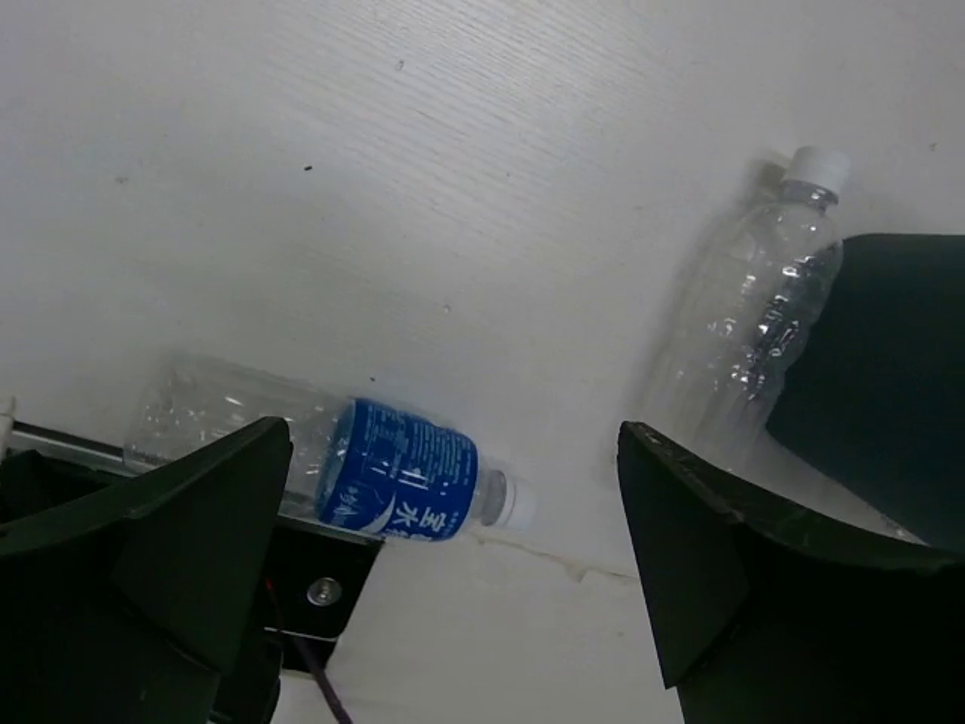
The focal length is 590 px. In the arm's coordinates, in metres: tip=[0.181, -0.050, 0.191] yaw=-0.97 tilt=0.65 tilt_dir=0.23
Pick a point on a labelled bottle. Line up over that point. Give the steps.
Labelled bottle: at (377, 471)
Going straight down, the gripper lands at: (376, 304)
Error right in the image ≈ -0.008 m
Error up in the image ≈ -0.072 m
Image right, in the arm's axes = (cos(yaw), sin(yaw)) = (cos(-0.97), sin(-0.97)) = (0.565, -0.825)
Image up, in the arm's axes = (-sin(yaw), cos(yaw)) = (0.825, 0.565)
Move = error right × image right + error up × image up = -0.008 × (0.565, -0.825) + (-0.072) × (0.825, 0.565) = (-0.064, -0.034) m
New position = tip + move = (0.181, -0.050) + (-0.064, -0.034) = (0.117, -0.084) m
Length of the move = √((-0.064)² + (-0.034)²) = 0.072 m
Lined up already (within 0.02 m)? 0.072 ≥ 0.02, so no
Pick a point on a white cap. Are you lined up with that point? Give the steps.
White cap: at (819, 166)
Going straight down, the gripper lands at: (376, 304)
Error right in the image ≈ 0.233 m
Error up in the image ≈ 0.072 m
Image right, in the arm's axes = (cos(yaw), sin(yaw)) = (cos(-0.97), sin(-0.97)) = (0.565, -0.825)
Image up, in the arm's axes = (-sin(yaw), cos(yaw)) = (0.825, 0.565)
Move = error right × image right + error up × image up = 0.233 × (0.565, -0.825) + 0.072 × (0.825, 0.565) = (0.191, -0.152) m
New position = tip + move = (0.181, -0.050) + (0.191, -0.152) = (0.372, -0.202) m
Length of the move = √(0.191² + (-0.152)²) = 0.244 m
Lined up (within 0.02 m)? 0.244 ≥ 0.02, so no
